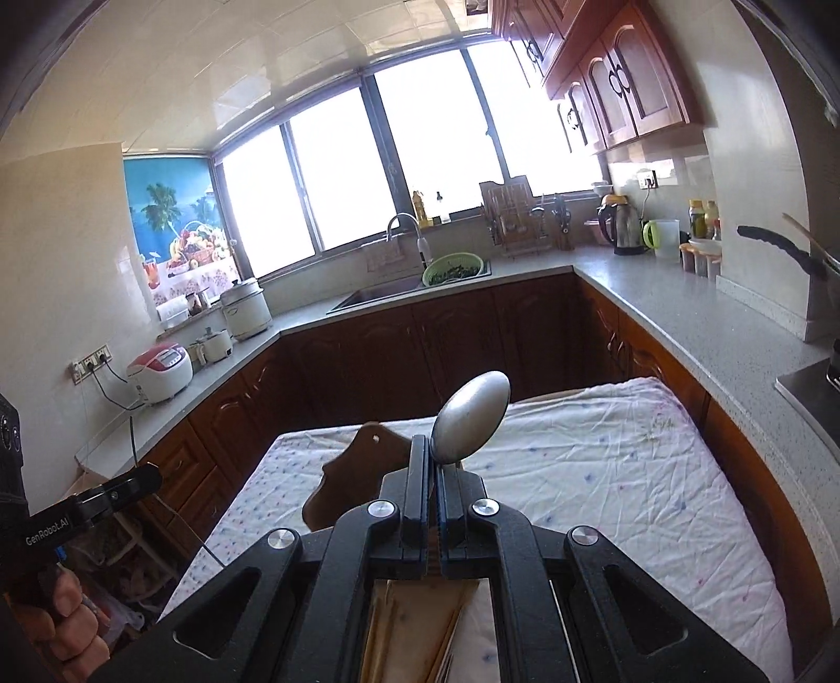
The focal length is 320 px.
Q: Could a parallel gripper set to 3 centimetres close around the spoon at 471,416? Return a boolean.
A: true
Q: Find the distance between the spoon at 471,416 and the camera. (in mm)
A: roughly 102 millimetres
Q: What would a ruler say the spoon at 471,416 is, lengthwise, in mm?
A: roughly 36 millimetres
